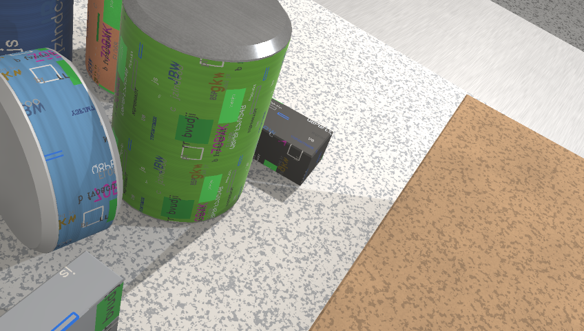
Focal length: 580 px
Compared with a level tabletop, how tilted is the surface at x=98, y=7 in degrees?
90
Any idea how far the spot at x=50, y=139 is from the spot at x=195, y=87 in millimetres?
59
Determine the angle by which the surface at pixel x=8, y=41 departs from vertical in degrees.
0
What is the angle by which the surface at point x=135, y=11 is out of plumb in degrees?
45
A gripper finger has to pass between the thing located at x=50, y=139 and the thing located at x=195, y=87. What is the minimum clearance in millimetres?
18
